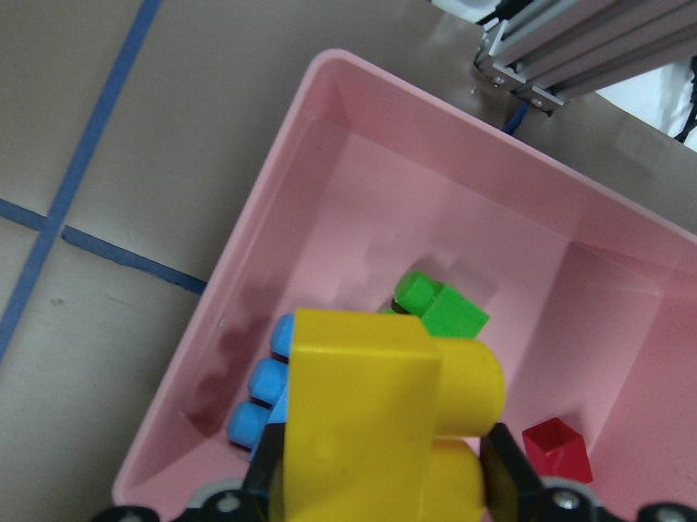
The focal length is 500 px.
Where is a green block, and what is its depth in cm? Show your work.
Location: (449, 314)
Opposite edges: (401, 281), (475, 336)
Apparent span = sqrt((475 - 401)**2 + (336 - 281)**2) = 92 px
Real span ~ 6.1 cm
Distance = focal length * real span / apparent span = 500 * 6.1 / 92 = 33.2 cm
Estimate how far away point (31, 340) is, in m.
0.324
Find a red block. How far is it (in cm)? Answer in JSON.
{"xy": [555, 448], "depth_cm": 36.3}
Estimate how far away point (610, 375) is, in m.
0.392
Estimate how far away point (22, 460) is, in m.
0.329
